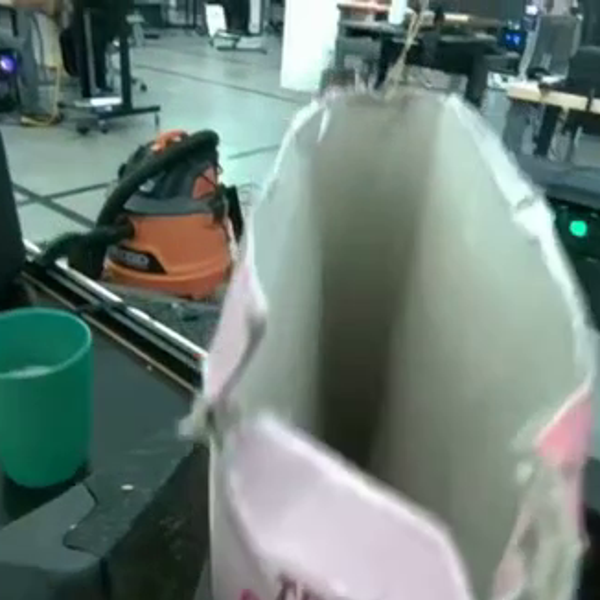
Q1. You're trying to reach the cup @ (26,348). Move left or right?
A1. Easy: left.

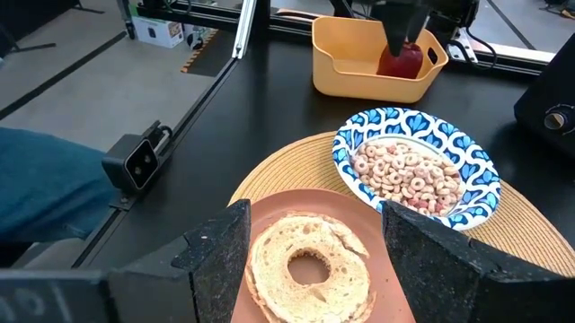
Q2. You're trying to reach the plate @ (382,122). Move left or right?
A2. Easy: right.

